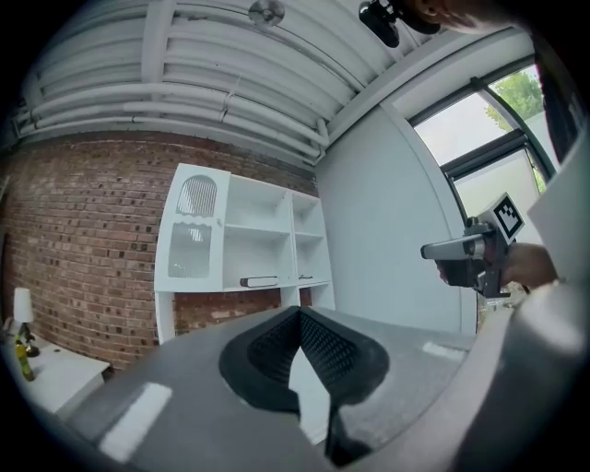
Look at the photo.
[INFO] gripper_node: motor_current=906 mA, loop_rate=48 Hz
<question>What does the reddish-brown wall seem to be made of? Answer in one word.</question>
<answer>Brick</answer>
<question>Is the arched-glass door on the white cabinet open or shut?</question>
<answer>The cabinet door is shut.</answer>
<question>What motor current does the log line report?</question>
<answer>906 mA</answer>
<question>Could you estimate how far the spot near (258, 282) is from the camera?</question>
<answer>Roughly 65.6 cm</answer>
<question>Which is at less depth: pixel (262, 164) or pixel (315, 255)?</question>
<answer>Pixel (315, 255)</answer>
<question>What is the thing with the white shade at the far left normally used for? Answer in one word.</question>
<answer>Lighting</answer>
